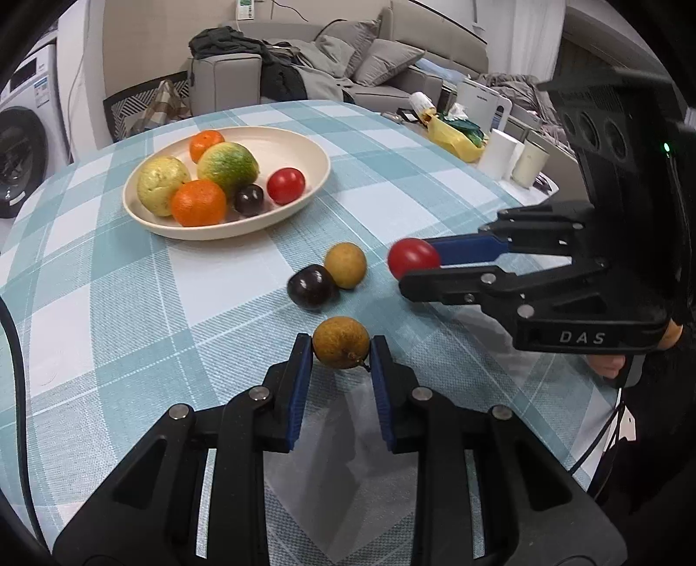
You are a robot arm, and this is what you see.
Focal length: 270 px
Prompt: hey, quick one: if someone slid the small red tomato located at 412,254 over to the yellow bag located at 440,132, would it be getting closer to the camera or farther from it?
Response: farther

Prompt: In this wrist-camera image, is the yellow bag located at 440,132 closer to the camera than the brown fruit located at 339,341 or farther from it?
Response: farther

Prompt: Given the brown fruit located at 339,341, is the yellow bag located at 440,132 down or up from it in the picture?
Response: up

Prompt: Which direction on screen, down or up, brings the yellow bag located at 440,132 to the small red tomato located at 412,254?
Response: down

